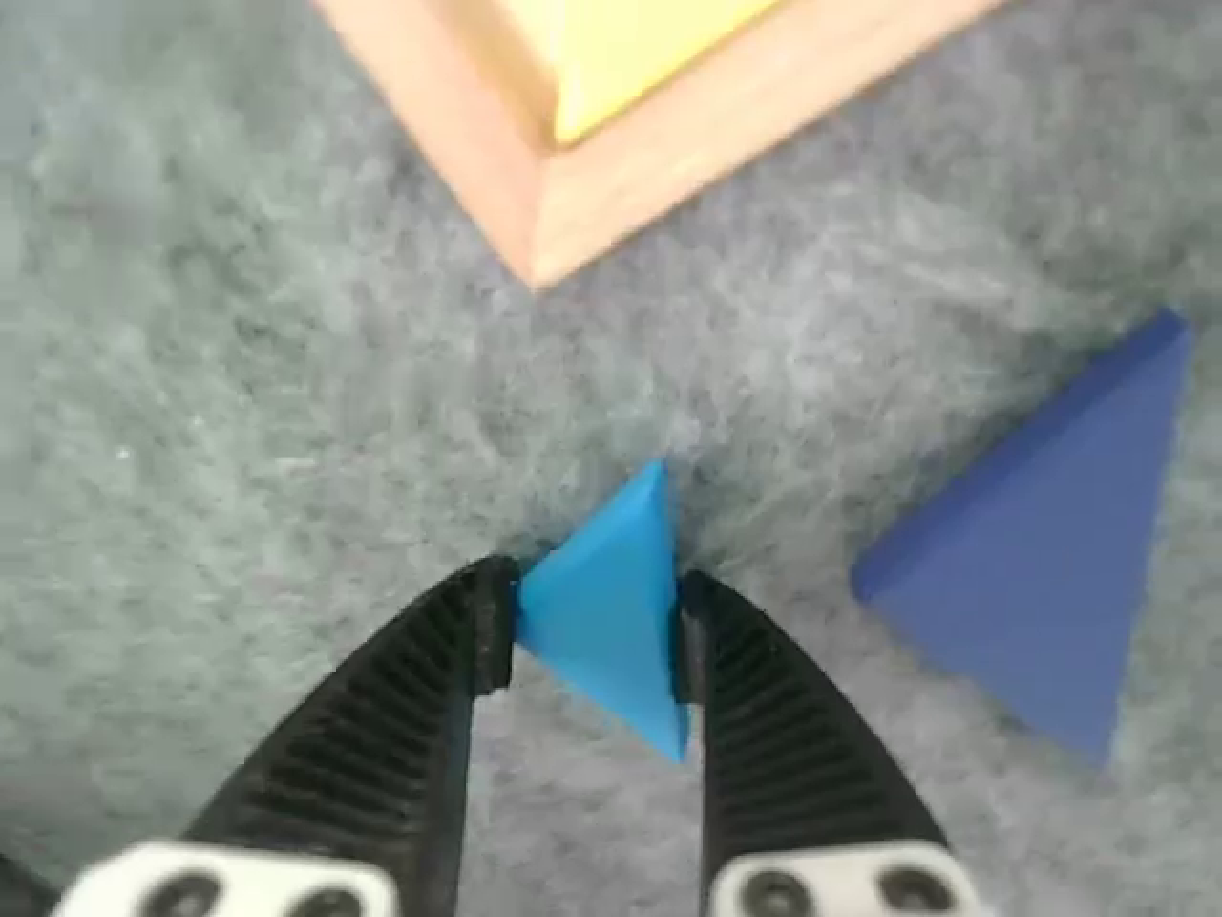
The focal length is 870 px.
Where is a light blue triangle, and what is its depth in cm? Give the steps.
Position in the image: (615, 619)
Edges: (516, 620), (676, 609)
Size in the image = sqrt((676 - 516)^2 + (620 - 609)^2) = 160 px
Physical size ≈ 2.2 cm
Depth = focal length * physical size / size in the image = 870 * 2.2 / 160 = 12.0 cm
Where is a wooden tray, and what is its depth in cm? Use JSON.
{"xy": [631, 172], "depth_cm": 9.1}
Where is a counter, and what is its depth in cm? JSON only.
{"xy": [193, 383], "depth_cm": 11.6}
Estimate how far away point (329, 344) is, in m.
0.112
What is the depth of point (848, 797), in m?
0.084
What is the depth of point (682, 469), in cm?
11.8
